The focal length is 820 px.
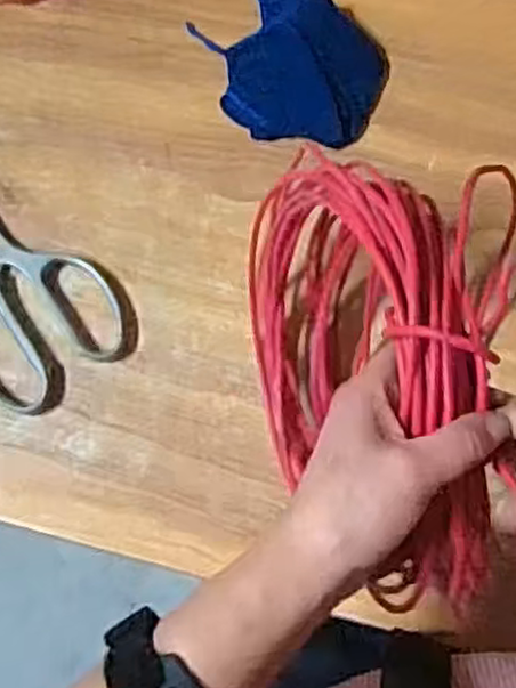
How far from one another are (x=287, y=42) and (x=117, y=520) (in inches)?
14.47

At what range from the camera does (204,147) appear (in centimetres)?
63.1

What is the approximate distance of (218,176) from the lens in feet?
2.043

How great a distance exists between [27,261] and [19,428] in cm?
11.9

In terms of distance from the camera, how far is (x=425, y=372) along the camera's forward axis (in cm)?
35.9

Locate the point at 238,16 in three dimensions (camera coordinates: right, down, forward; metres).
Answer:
(-0.018, -0.272, 0.654)

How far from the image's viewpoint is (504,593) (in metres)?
0.525

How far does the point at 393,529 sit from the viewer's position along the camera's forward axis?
13.35 inches

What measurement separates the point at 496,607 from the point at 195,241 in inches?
12.52

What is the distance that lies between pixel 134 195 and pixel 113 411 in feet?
0.532

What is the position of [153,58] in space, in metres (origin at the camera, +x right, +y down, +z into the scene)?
(-0.087, -0.235, 0.657)

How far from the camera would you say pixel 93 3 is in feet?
2.209

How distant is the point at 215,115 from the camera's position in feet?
2.092

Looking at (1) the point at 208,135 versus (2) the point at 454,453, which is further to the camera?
(1) the point at 208,135

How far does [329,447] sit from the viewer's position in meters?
0.361

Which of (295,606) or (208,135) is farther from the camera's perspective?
(208,135)

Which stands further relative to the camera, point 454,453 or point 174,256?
point 174,256

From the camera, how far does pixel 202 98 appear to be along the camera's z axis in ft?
2.110

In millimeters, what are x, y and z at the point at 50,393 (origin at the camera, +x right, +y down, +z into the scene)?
(-141, 30, 596)

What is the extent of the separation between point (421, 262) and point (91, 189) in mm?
344

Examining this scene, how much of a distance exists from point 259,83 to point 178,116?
0.239ft
